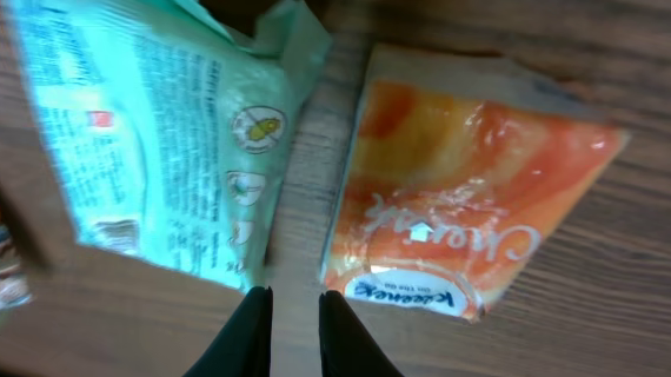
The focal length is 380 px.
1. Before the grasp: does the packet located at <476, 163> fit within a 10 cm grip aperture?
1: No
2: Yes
2
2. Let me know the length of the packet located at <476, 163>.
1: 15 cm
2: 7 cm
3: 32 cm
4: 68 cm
2
